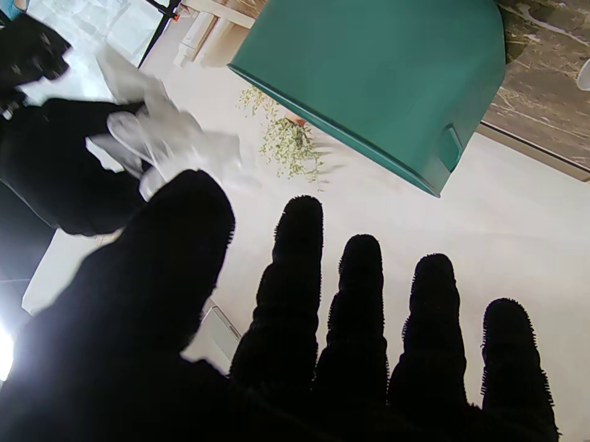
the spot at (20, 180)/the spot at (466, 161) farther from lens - the spot at (466, 161)
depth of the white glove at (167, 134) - 226 millimeters
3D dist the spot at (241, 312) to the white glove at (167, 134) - 639 millimeters
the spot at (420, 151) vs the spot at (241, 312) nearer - the spot at (420, 151)
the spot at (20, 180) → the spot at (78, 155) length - 40 millimeters
